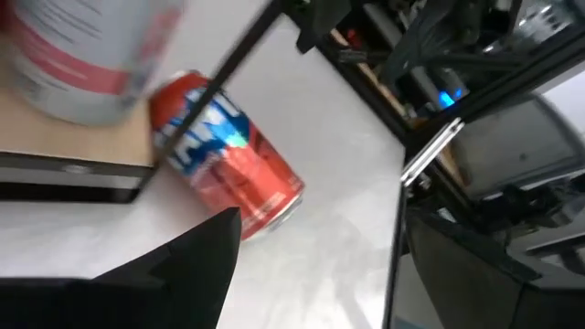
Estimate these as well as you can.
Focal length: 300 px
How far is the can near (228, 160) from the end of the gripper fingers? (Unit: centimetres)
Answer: Estimated at 10.0 centimetres.
